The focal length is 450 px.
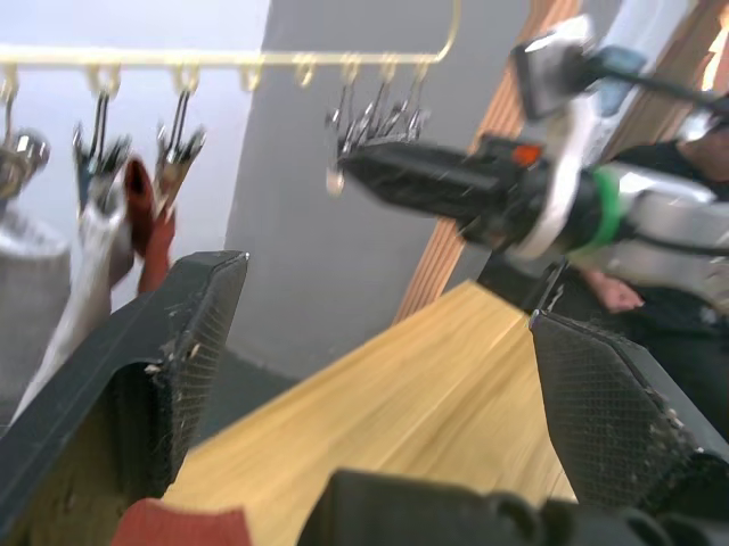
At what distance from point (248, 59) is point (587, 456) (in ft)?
0.694

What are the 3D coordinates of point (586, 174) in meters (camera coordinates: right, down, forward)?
(0.124, -0.055, 0.249)

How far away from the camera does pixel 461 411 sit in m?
0.417

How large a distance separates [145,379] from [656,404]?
7.5cm

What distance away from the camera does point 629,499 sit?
0.068 m

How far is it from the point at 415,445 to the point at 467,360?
0.140 m

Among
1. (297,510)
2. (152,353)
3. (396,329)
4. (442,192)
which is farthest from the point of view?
(396,329)

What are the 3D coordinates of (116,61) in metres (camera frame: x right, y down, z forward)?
(-0.098, -0.083, 0.174)

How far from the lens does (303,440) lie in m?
0.365

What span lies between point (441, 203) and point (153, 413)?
0.599 ft

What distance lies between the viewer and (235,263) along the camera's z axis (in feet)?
0.296

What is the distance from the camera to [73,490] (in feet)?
0.181

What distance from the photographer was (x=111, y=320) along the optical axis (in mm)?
67

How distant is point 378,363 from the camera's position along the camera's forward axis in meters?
0.466

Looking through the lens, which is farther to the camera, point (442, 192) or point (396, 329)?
point (396, 329)

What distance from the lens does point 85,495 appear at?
0.190 feet

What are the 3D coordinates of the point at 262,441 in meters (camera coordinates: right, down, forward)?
(-0.080, 0.132, 0.346)

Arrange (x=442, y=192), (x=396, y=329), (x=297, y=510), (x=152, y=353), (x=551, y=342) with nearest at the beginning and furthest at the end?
1. (x=152, y=353)
2. (x=551, y=342)
3. (x=442, y=192)
4. (x=297, y=510)
5. (x=396, y=329)

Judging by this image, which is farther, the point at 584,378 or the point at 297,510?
the point at 297,510

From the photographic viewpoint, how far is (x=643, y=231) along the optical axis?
10.01 inches

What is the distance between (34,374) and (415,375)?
33.7 cm

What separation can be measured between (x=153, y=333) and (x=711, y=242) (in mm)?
288

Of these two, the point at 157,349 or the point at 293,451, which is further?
the point at 293,451
